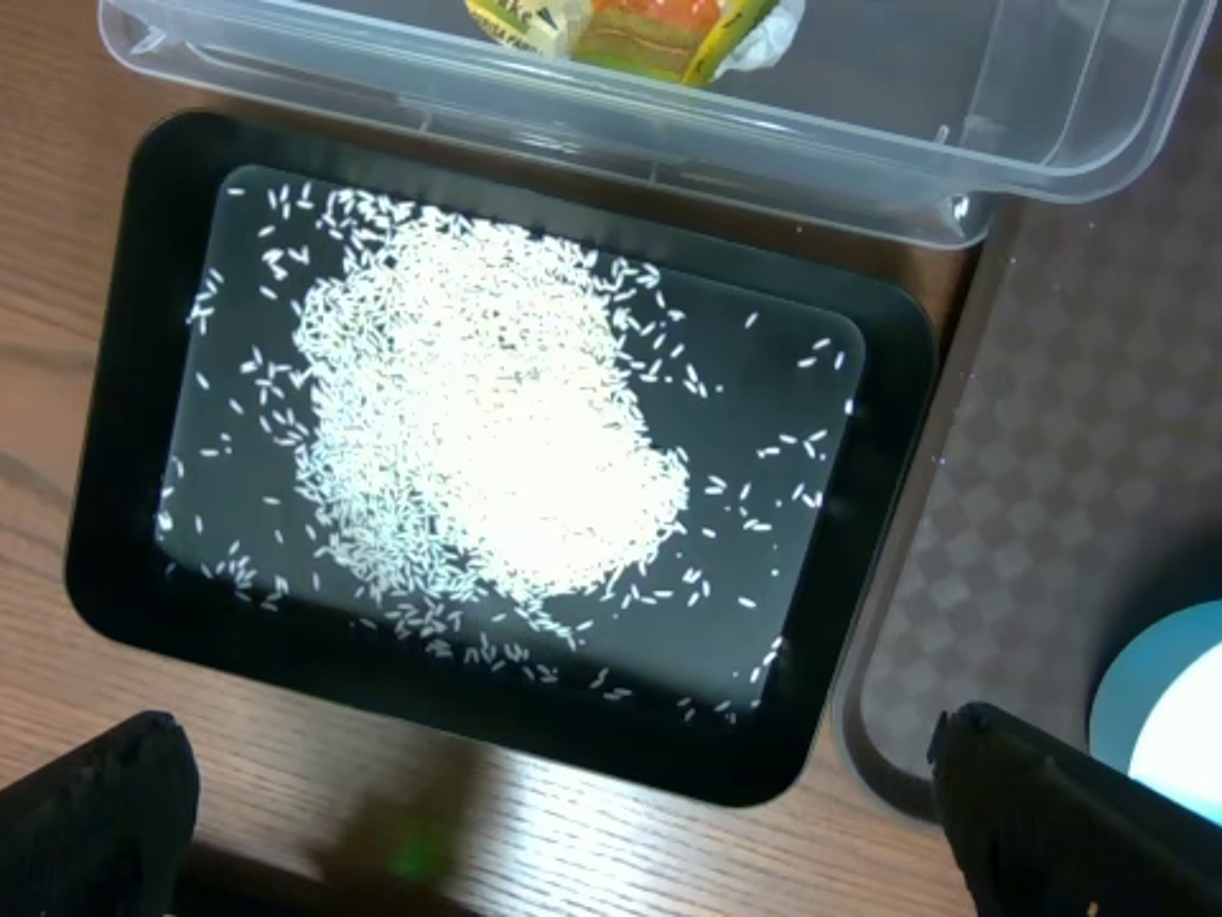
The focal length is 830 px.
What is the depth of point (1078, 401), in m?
0.299
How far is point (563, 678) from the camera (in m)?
0.325
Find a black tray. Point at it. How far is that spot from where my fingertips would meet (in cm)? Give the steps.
Where the fingertips would meet: pixel (547, 752), depth ≈ 9.5 cm
Black tray: pixel (169, 612), depth ≈ 32.5 cm
Ahead = object depth - fingertip depth = 32.5 - 9.5 = 23.0 cm
Right of the fingertips ≈ -15.2 cm
Down from the fingertips ≈ 2.7 cm
Total distance = sqrt(ahead^2 + right^2 + down^2) = sqrt(23.0^2 + (-15.2)^2 + 2.7^2) = 27.7 cm
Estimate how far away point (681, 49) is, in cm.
25.3
